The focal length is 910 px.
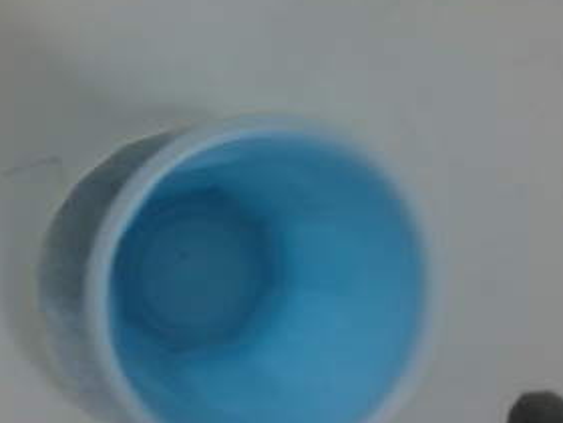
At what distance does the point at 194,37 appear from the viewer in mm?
273

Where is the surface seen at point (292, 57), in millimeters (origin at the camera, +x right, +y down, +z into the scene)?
(3, -47, 282)

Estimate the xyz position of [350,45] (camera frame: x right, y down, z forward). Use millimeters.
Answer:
(21, -52, 288)

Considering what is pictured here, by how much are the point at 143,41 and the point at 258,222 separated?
0.063m

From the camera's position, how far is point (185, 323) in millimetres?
258

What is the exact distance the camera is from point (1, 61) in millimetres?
255

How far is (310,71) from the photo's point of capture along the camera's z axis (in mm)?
284

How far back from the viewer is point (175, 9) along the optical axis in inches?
10.68

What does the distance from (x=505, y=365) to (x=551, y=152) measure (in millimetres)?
71

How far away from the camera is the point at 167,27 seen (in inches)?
10.65

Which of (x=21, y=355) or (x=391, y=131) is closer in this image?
(x=21, y=355)

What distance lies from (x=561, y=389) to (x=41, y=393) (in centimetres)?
16.4

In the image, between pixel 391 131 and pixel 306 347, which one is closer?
pixel 306 347

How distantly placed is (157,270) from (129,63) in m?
0.062

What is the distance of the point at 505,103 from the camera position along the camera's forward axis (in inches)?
11.92

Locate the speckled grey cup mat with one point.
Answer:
(63,280)

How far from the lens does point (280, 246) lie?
26.3cm
